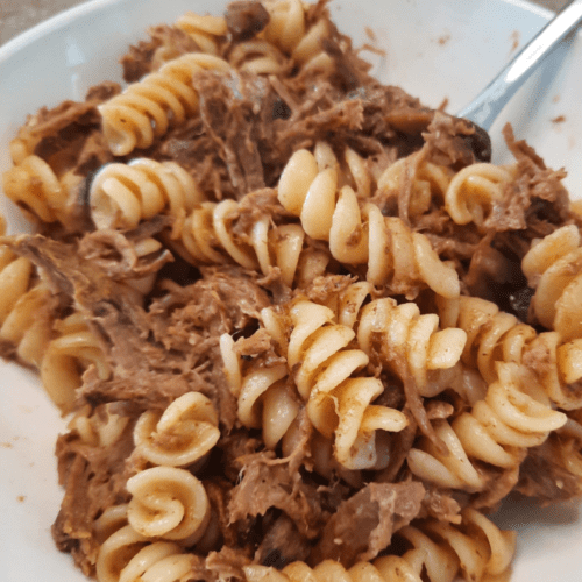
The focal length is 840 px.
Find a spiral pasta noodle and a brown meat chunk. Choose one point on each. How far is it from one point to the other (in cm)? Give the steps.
Spiral pasta noodle: at (361, 229), depth ≈ 17.0 cm
Brown meat chunk: at (368, 522), depth ≈ 15.3 cm
Gap across the image ≈ 5.4 cm
Depth gap = 17.0 − 15.3 = 1.7 cm
Total distance = √(gap across the image² + depth gap²) = √(5.4² + 1.7²) = 5.7 cm
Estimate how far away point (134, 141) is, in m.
0.197
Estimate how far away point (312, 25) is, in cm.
22.0
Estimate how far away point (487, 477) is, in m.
0.158
